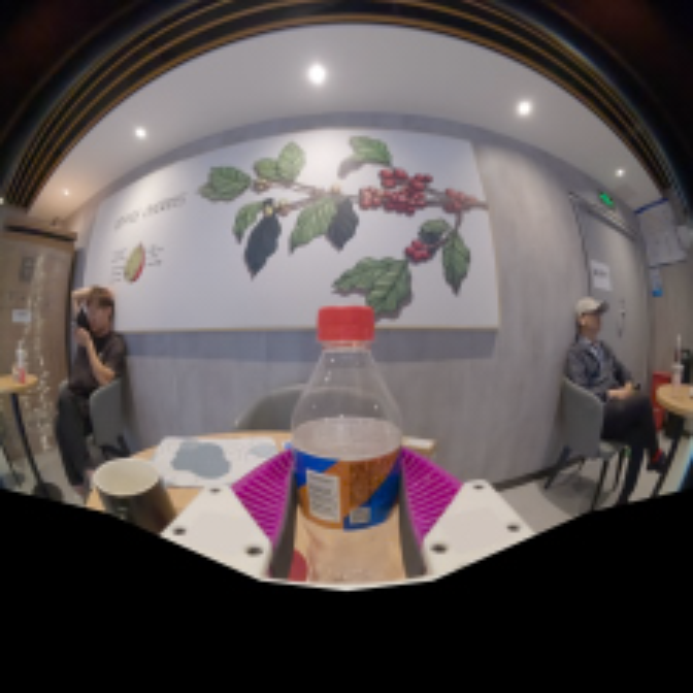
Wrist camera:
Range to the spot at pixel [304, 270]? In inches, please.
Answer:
50.1 in
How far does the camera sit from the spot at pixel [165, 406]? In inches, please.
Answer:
55.9 in
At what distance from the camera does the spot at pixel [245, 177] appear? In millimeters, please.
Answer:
1238 mm
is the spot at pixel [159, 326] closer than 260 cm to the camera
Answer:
yes
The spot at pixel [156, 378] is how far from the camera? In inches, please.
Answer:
55.2 in
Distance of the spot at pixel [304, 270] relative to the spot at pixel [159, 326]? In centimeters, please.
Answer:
96.4 cm
